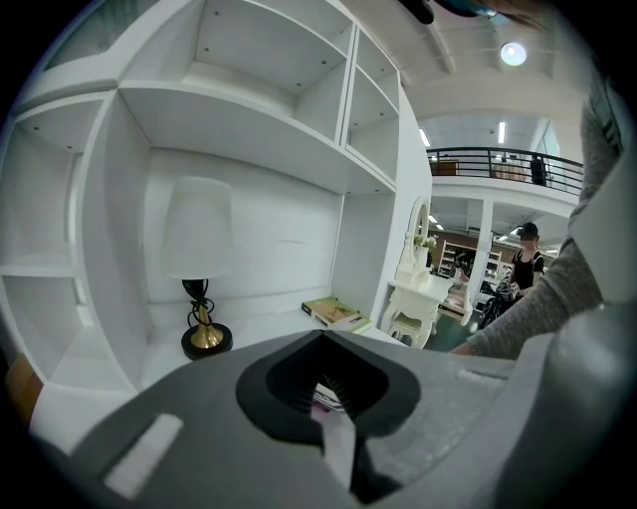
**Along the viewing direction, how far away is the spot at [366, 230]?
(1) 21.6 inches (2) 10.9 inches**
(1)

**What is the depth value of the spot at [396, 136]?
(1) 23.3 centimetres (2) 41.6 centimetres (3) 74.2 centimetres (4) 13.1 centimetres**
(2)

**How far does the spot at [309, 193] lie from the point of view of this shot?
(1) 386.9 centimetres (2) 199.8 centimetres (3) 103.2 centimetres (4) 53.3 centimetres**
(4)

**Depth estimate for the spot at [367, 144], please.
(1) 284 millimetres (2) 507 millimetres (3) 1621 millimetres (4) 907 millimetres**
(2)

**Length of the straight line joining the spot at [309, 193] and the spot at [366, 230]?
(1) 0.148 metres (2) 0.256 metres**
(2)

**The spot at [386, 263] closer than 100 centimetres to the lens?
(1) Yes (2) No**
(1)

